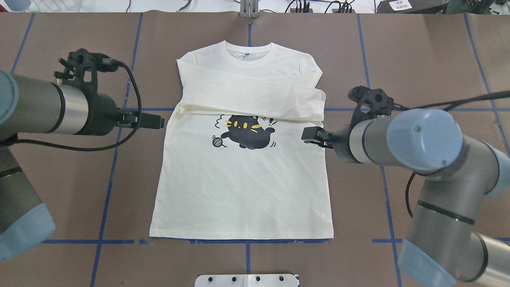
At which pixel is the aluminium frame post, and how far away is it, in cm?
(249, 8), 99.2 cm
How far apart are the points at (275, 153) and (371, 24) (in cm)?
61.9
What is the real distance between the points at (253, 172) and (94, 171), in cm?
47.0
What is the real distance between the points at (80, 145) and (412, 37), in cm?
118.3
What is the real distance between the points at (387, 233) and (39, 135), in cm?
106.9
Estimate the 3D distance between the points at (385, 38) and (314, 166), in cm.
56.0
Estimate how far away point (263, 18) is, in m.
1.028
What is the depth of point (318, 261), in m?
0.740
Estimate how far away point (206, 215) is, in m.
0.777
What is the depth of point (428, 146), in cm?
33.8
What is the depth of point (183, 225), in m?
0.768
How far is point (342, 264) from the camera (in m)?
0.738
